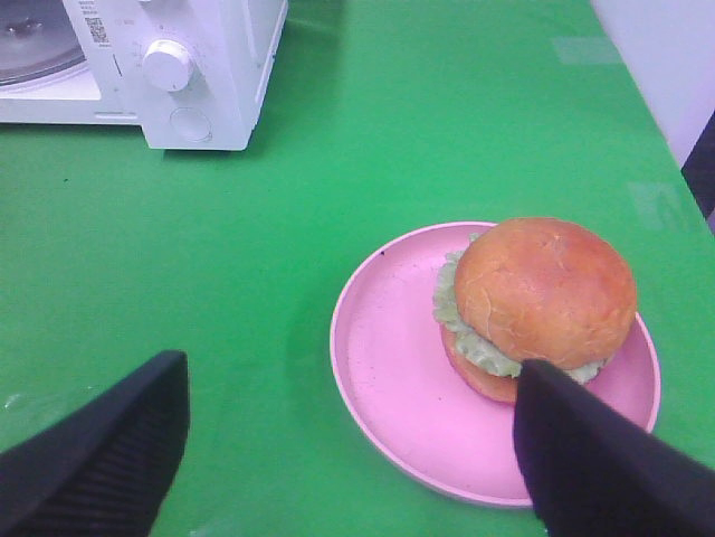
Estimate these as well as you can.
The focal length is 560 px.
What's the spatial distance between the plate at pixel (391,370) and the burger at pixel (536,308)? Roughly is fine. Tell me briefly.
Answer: Straight line: 4 inches.
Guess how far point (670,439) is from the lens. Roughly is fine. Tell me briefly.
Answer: Depth: 3 inches.
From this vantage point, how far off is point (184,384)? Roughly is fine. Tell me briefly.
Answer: Somewhere near 4 inches.
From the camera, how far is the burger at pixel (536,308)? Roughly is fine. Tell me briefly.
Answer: Looks like 12 inches.
